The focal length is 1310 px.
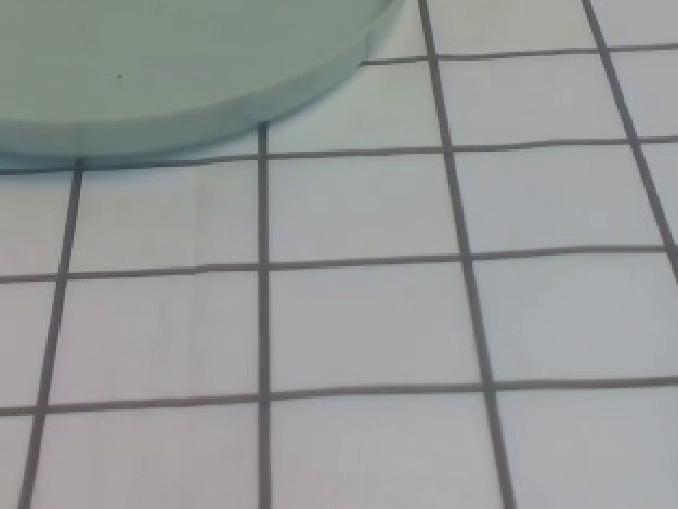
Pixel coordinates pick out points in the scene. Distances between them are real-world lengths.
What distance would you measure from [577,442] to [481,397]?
0.023 metres

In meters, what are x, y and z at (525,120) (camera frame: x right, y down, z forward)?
(0.052, -0.038, 0.368)

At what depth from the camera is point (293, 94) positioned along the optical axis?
36.1 centimetres

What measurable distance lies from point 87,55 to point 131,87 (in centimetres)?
2.2

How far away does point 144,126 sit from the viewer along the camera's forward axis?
34.5 cm

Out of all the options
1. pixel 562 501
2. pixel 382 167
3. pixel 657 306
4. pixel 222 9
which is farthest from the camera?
pixel 222 9

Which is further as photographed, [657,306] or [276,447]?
[657,306]

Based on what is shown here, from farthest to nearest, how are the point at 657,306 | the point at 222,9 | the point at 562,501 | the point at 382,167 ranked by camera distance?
the point at 222,9 > the point at 382,167 > the point at 657,306 > the point at 562,501

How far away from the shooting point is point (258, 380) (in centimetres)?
30.3

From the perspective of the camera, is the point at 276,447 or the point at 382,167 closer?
the point at 276,447

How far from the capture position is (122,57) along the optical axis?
0.387 meters

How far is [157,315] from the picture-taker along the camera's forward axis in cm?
31.8

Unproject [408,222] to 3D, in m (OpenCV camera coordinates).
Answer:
(0.018, -0.008, 0.340)

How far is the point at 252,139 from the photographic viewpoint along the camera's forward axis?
0.363m

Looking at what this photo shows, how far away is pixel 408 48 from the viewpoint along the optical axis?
39.3 centimetres

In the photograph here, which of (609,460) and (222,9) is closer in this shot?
(609,460)

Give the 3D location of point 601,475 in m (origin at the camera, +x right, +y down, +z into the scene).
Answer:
(0.056, 0.047, 0.285)

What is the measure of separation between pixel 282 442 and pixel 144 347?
0.044m

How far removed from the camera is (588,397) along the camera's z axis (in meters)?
0.300

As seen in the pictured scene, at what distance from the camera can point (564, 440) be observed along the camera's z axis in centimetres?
29.1

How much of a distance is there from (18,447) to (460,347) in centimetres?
10.3

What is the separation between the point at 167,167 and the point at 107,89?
0.038m

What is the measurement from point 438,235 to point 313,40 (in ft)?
0.289
